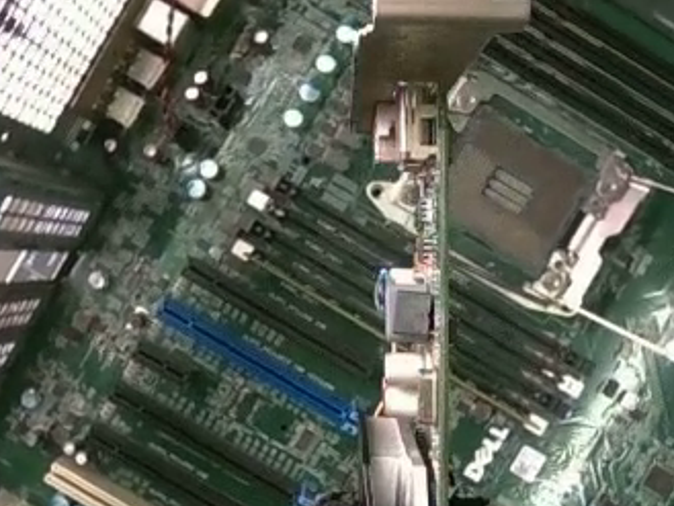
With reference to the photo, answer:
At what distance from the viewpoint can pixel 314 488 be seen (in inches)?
13.41

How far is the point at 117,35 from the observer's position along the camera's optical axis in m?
0.31

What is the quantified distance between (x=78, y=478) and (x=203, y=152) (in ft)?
0.47

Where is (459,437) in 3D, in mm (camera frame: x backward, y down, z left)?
(-341, 79, -53)

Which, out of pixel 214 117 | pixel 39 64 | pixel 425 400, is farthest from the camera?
pixel 214 117

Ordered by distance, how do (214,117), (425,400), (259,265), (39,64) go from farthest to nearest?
(214,117) → (259,265) → (39,64) → (425,400)

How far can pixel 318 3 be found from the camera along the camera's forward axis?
34.4 centimetres

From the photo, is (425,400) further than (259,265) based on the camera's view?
No

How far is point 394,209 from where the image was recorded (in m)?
0.34

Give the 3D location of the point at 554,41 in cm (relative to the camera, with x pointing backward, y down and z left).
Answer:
(-34.2, -8.9, -9.2)

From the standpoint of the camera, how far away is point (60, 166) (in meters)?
0.31

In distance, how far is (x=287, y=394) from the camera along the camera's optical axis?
0.34 m

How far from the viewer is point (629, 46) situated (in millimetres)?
338

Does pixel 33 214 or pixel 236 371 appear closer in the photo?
pixel 33 214

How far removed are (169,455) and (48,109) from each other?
15.0 centimetres

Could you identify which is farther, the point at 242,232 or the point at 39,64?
the point at 242,232

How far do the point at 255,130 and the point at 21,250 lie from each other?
108mm

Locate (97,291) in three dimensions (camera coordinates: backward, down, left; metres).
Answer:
(-0.344, 0.017, 0.102)

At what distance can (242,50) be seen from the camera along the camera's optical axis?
0.34 metres

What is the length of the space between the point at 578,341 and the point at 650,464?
2.45 inches

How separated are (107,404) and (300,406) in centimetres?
8.2

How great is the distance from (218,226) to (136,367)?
0.228ft

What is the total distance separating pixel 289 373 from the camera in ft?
1.11
